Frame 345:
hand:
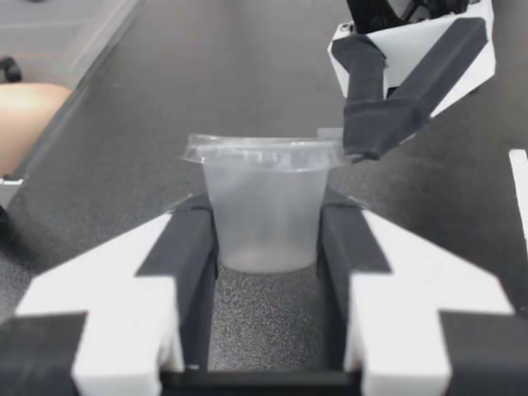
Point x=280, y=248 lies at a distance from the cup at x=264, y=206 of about 1.0 cm.
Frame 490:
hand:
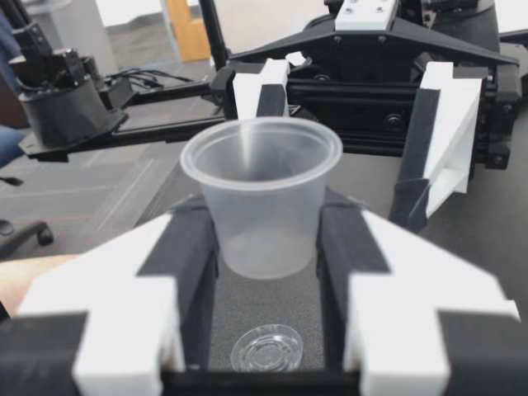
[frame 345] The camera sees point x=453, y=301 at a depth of 6.5 cm.
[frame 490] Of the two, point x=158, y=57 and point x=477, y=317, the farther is point x=158, y=57.
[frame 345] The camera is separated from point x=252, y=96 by 38.6 cm.
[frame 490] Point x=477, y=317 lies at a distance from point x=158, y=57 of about 354.5 cm.
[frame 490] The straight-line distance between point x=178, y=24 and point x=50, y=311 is 331.5 cm.
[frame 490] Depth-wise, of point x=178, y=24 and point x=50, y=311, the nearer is point x=50, y=311.
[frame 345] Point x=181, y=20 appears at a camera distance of 49.9 cm.
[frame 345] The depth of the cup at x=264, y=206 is 10.6 cm.
